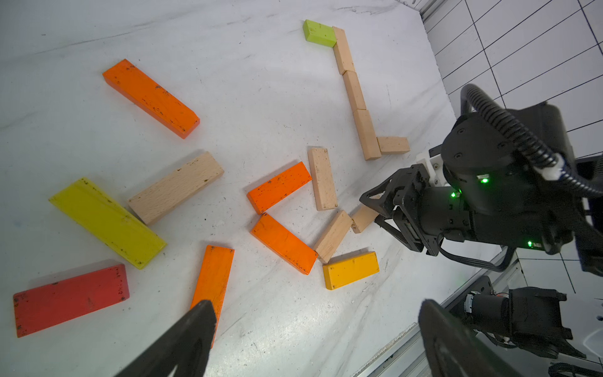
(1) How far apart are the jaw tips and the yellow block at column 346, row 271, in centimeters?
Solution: About 21.7 cm from the yellow block at column 346, row 271.
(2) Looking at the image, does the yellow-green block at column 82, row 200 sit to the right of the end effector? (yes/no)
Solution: No
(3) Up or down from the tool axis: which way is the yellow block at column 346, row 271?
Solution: It's down in the gripper's frame.
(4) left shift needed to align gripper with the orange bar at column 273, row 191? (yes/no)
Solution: Yes
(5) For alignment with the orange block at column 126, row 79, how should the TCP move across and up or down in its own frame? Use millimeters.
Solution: Move 192 mm left and 84 mm up.
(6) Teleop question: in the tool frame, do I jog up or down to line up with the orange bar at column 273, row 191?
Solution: Go down.
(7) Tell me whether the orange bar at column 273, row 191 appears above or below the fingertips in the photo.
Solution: The orange bar at column 273, row 191 appears above the fingertips in the photo.
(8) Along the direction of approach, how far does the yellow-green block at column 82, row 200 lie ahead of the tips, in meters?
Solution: About 0.098 m, forward only.
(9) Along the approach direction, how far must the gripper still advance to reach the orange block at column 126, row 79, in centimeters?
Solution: That'd be 18.3 cm.
